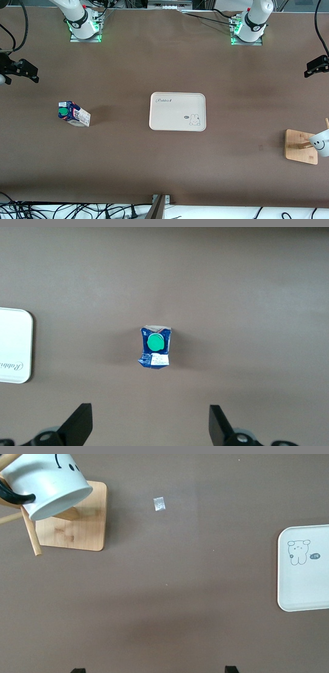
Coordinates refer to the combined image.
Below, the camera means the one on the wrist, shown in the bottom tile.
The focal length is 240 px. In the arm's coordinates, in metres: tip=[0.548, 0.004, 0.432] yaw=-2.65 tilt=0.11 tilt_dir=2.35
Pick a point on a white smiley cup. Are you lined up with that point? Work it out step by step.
White smiley cup: pixel (49, 479)
Going straight down, the gripper lands at: (162, 575)
Error right in the picture ≈ -0.130 m
Error up in the picture ≈ 0.167 m
Picture right, in the arm's axes = (cos(yaw), sin(yaw)) = (cos(-2.65), sin(-2.65)) = (-0.882, -0.472)
Picture up, in the arm's axes = (-sin(yaw), cos(yaw)) = (0.472, -0.882)
Move = error right × picture right + error up × picture up = -0.130 × (-0.882, -0.472) + 0.167 × (0.472, -0.882) = (0.193, -0.086) m
Goal = tip + move = (0.548, 0.004) + (0.193, -0.086) = (0.741, -0.082) m
Distance to move = √(0.193² + (-0.086)²) = 0.211 m
Lined up (within 0.02 m)? 0.211 ≥ 0.02, so no
